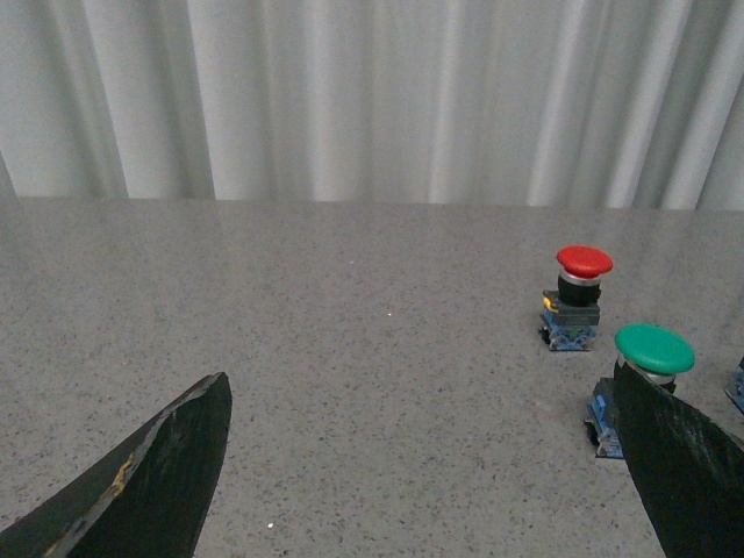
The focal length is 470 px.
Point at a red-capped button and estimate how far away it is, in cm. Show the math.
Pixel: (585, 262)
Opposite edges: (559, 262), (612, 262)
Apparent size = 612 − 559 = 53 px
True size ≈ 3.7 cm
Distance from the camera = focal length × true size ÷ apparent size = 470 × 3.7 ÷ 53 = 32.8 cm
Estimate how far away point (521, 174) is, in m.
0.652
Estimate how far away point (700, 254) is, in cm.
52.7
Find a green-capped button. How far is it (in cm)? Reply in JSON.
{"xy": [657, 349], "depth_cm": 24.5}
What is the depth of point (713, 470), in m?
0.073
